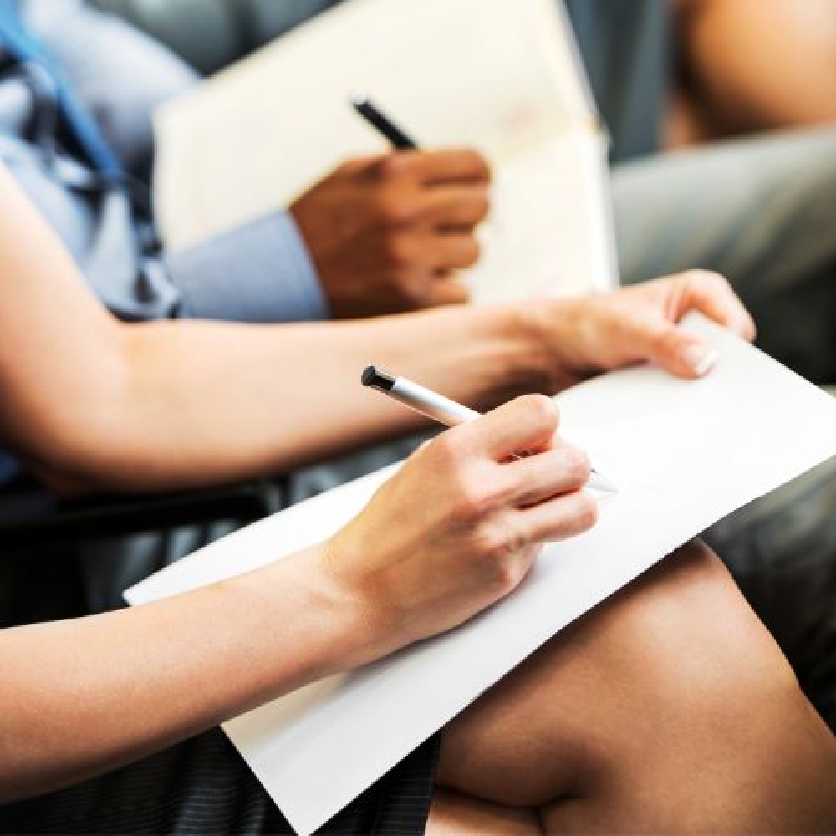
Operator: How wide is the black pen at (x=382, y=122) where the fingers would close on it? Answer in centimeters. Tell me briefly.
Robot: The real-world width of the black pen at (x=382, y=122) is close to 1.1 centimeters.
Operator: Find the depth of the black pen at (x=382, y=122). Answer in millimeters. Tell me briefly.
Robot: The estimated depth of the black pen at (x=382, y=122) from the camera is 993 millimeters.
